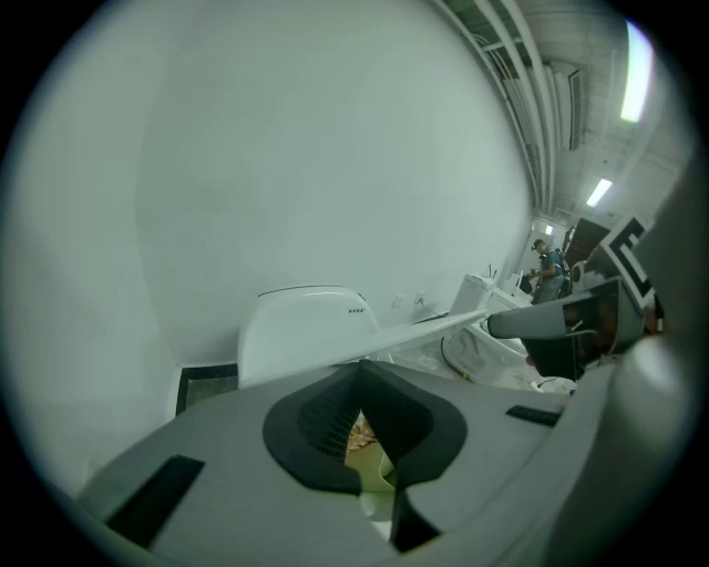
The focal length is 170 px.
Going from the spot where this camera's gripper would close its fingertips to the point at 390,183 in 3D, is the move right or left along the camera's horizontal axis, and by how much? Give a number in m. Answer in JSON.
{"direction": "right", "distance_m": 0.150}

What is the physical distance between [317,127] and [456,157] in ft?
2.95

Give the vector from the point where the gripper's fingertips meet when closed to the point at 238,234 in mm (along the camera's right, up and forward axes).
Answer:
(-396, 210, 369)

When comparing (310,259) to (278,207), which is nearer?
(278,207)

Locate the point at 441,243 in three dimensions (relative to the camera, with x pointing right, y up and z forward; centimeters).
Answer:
(59.1, 26.3, 106.1)

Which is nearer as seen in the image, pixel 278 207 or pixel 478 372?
pixel 278 207

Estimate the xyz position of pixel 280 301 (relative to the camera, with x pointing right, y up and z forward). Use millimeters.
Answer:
(-166, -46, 351)

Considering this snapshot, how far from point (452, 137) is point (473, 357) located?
144.3cm

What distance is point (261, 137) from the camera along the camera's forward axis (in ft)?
1.26

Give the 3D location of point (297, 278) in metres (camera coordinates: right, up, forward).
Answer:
(-0.236, 0.011, 0.656)

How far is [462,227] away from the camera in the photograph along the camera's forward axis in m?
1.14

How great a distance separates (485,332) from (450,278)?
60.9 centimetres

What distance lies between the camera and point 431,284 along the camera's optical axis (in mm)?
1205

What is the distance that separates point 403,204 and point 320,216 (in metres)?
0.43

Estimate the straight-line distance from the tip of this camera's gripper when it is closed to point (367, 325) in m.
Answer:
0.39

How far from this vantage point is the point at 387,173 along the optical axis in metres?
0.66

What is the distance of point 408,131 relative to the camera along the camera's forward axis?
60.6 cm

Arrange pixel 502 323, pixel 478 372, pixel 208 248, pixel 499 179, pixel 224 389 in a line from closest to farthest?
pixel 502 323 < pixel 208 248 < pixel 224 389 < pixel 478 372 < pixel 499 179

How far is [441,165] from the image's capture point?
787 mm

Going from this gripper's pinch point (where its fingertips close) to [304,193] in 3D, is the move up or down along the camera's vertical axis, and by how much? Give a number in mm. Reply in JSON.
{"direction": "up", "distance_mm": 364}

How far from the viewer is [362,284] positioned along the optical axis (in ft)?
2.78

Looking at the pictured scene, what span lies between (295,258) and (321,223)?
17.0cm

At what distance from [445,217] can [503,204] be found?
4.314 feet

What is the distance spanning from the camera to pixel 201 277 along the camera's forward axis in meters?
0.46

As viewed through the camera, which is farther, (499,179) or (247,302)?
(499,179)

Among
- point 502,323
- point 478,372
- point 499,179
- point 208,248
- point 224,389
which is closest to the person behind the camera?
point 502,323

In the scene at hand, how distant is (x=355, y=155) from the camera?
559 millimetres
